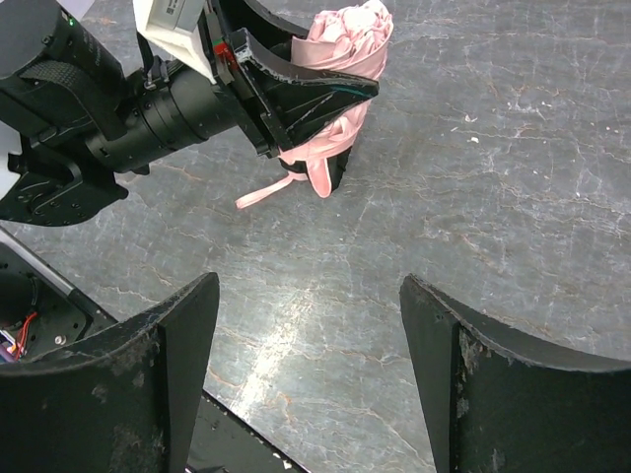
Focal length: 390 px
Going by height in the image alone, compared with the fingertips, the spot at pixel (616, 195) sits higher.
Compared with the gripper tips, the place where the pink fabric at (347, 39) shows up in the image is higher.
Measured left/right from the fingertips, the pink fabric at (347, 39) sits 2.6 cm right.
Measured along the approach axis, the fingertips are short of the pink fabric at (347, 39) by 17.9 cm.
